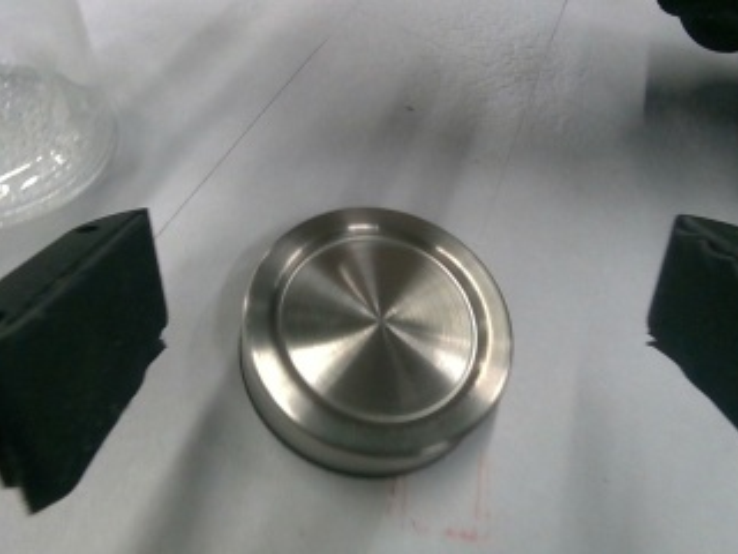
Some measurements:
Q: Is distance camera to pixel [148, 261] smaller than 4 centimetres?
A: nope
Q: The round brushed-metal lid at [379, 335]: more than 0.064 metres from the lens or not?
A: yep
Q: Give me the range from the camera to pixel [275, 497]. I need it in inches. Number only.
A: 4.8
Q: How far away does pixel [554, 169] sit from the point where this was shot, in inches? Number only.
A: 8.1
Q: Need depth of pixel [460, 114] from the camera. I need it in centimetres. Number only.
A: 21.1
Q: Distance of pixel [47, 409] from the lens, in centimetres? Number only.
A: 6.1
